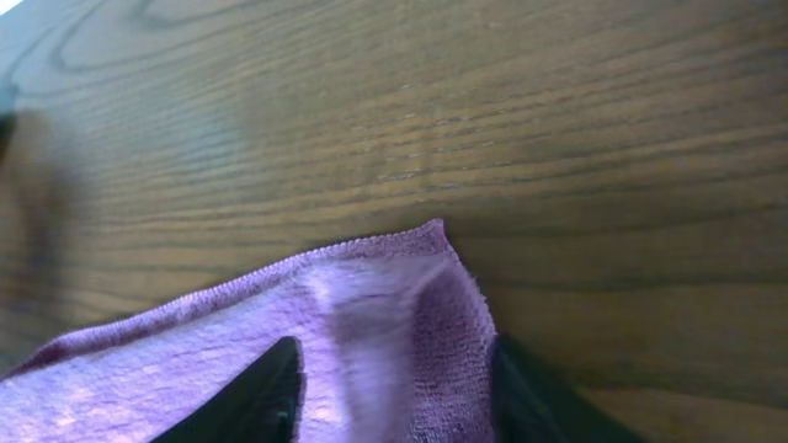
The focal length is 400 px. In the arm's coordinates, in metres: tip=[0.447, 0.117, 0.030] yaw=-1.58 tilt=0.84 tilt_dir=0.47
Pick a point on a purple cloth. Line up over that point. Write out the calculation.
Purple cloth: at (376, 299)
Where the gripper would land: (438, 360)
Error right in the image ≈ -0.019 m
Error up in the image ≈ 0.019 m
Image right, in the arm's axes = (cos(yaw), sin(yaw)) = (cos(-1.58), sin(-1.58)) = (-0.009, -1.000)
Image up, in the arm's axes = (-sin(yaw), cos(yaw)) = (1.000, -0.009)
Move = error right × image right + error up × image up = -0.019 × (-0.009, -1.000) + 0.019 × (1.000, -0.009) = (0.019, 0.019) m
Target = tip + move = (0.447, 0.117) + (0.019, 0.019) = (0.466, 0.136) m
Length of the move = √(0.019² + 0.019²) = 0.027 m
Lined up already (within 0.02 m)? 0.027 ≥ 0.02, so no
